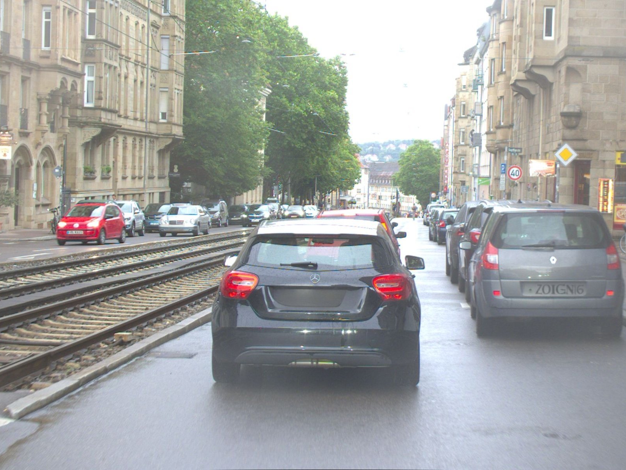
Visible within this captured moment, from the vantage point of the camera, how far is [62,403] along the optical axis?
10216 millimetres

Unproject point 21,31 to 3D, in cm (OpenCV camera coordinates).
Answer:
(-1237, -857, 5686)

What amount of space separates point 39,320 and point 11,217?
39.5 metres

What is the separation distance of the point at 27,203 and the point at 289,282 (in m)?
45.7

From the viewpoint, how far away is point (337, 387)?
10.7 meters

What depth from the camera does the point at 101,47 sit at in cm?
6934

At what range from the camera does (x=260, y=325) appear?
10623 mm

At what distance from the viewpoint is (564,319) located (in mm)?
15319

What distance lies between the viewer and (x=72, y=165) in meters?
57.5

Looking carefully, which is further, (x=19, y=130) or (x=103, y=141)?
(x=103, y=141)

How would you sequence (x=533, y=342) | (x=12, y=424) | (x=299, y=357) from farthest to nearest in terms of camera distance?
(x=533, y=342), (x=299, y=357), (x=12, y=424)

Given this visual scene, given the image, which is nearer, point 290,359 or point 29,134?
point 290,359

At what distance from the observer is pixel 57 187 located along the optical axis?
2555 inches

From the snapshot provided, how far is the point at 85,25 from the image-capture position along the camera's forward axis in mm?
63573

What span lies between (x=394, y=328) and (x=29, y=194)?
150ft

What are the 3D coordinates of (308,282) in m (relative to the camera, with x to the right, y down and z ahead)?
(-0.04, 0.38, 10.63)

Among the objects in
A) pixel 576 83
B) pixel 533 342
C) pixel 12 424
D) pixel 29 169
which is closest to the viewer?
pixel 12 424

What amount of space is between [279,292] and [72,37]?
5229cm

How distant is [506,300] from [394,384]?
5.08 meters

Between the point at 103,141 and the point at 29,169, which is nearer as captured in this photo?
the point at 29,169

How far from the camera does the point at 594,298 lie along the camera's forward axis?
1530 centimetres

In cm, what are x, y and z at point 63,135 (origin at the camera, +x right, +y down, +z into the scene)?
(-1184, -467, 6376)

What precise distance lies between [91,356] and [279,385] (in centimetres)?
372
